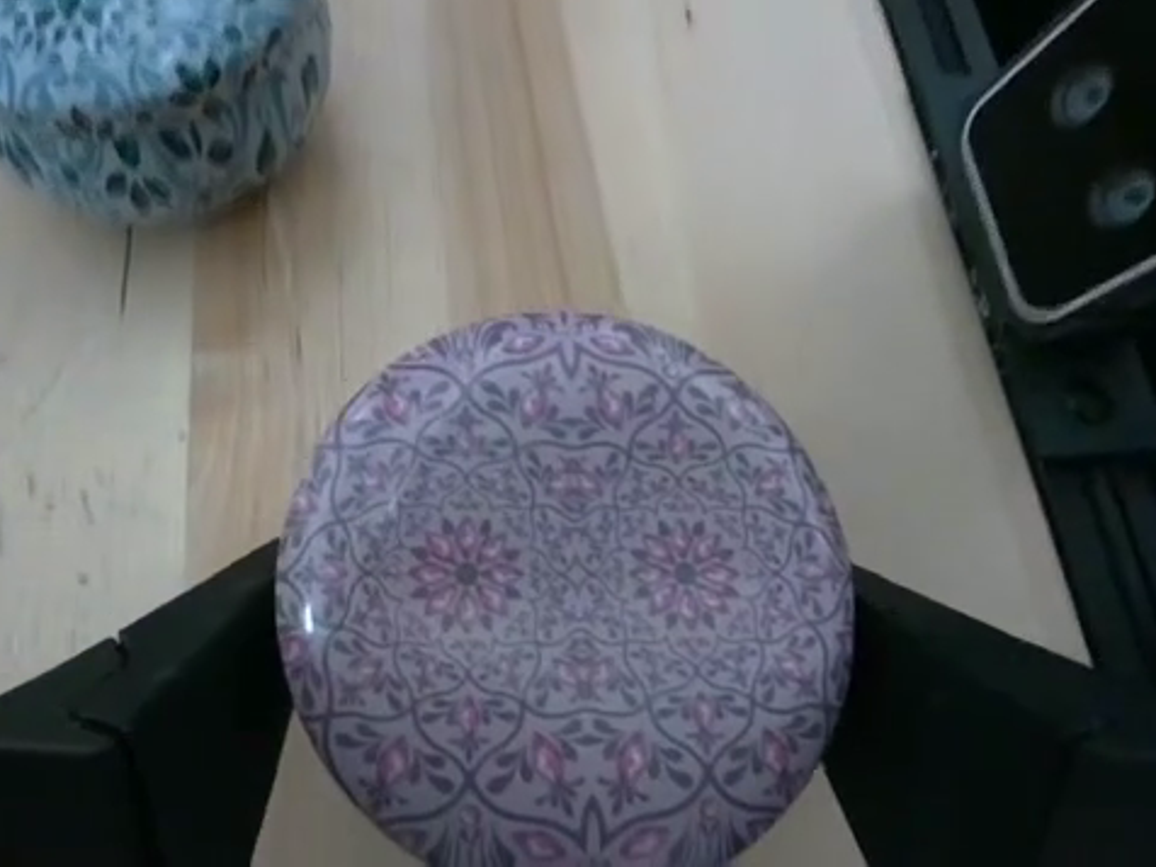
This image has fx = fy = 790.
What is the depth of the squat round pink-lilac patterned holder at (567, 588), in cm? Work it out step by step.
Actual size ≈ 6.0 cm
Edges: (278, 588), (853, 588)
Apparent size = 853 − 278 = 575 px
Depth = focal length × actual size / apparent size = 790 × 6.0 / 575 = 8.2 cm
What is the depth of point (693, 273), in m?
0.145
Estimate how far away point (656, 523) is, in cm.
8.2
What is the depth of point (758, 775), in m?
0.076
